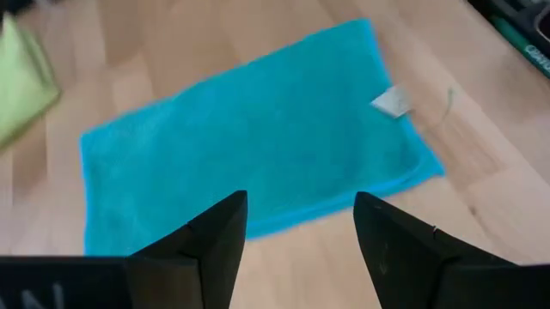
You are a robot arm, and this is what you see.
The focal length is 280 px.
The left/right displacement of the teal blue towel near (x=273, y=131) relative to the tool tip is 0.5 inches left.
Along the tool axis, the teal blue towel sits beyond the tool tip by 4.6 inches.
